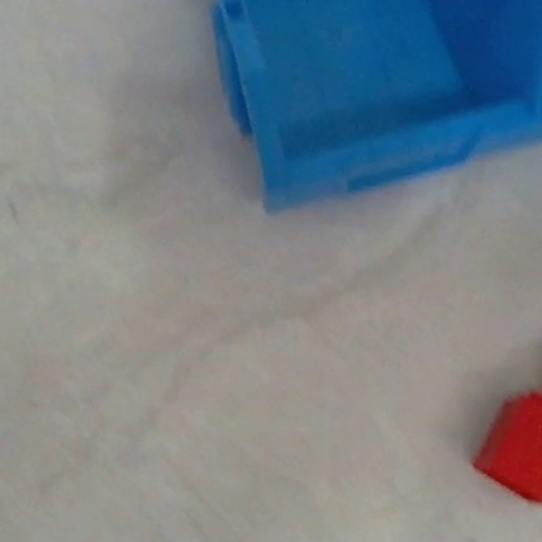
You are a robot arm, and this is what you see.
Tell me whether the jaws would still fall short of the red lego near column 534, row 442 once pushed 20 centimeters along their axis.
no
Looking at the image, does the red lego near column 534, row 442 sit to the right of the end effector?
yes
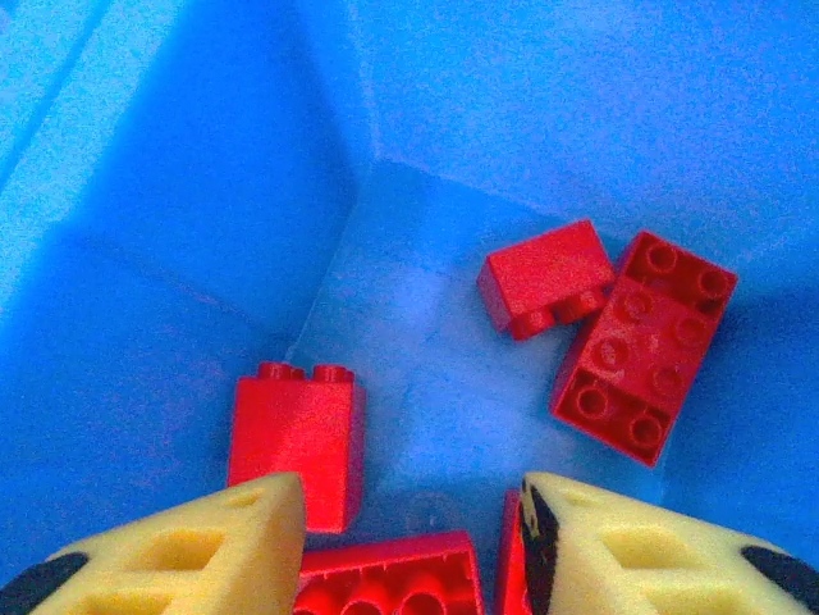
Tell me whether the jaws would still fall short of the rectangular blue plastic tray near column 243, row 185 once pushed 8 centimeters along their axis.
no
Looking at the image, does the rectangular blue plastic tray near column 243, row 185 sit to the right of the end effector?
no
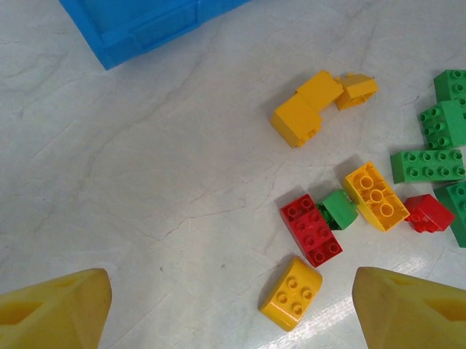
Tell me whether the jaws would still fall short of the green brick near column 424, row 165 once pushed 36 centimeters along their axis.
no
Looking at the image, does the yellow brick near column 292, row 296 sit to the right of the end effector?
yes
